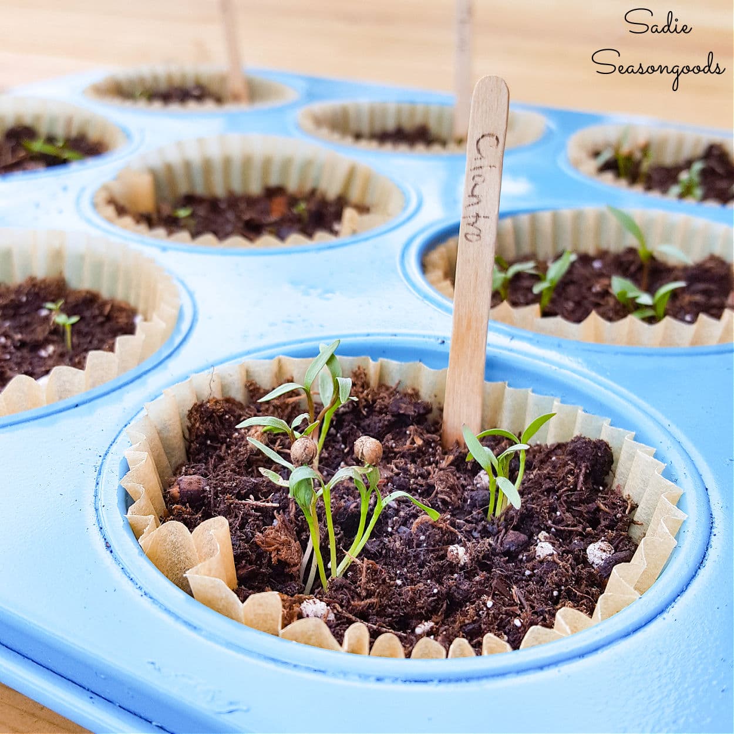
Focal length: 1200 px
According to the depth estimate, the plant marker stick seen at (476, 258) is 18.6 cm from the camera.
